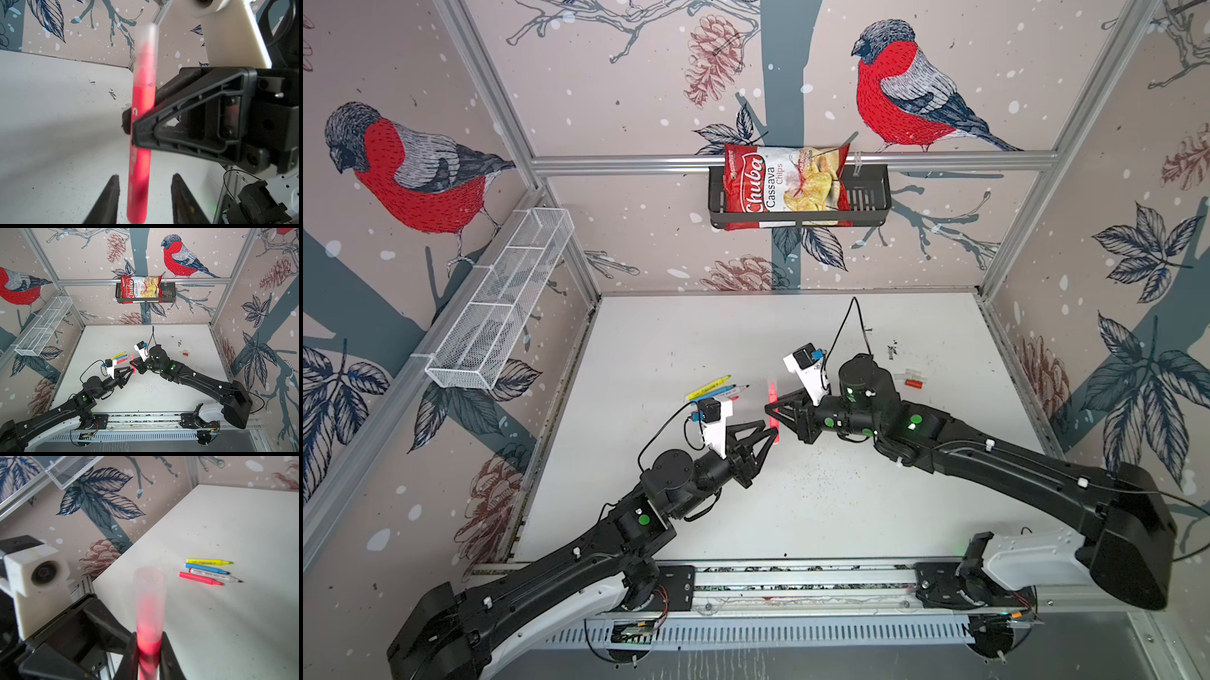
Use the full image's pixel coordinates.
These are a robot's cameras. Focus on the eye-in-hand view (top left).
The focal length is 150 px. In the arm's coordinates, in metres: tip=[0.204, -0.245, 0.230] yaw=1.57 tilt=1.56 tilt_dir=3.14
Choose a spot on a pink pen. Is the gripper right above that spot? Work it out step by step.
Pink pen: at (143, 96)
Spot straight below the gripper: (136, 190)
Offset right in the image ≈ -0.022 m (measured parallel to the ground, though from here the point appears right of the landing spot)
Offset up in the image ≈ 0.023 m
Image right, in the arm's axes = (cos(yaw), sin(yaw)) = (cos(1.57), sin(1.57)) = (0.001, 1.000)
Image up, in the arm's axes = (-sin(yaw), cos(yaw)) = (-1.000, 0.001)
Move = offset right × image right + offset up × image up = -0.022 × (0.001, 1.000) + 0.023 × (-1.000, 0.001) = (-0.023, -0.022) m
Goal = tip + move = (0.204, -0.245) + (-0.023, -0.022) = (0.181, -0.267) m
Length of the move = √((-0.023)² + (-0.022)²) = 0.032 m
Lined up (within 0.02 m)? 0.032 ≥ 0.02, so no
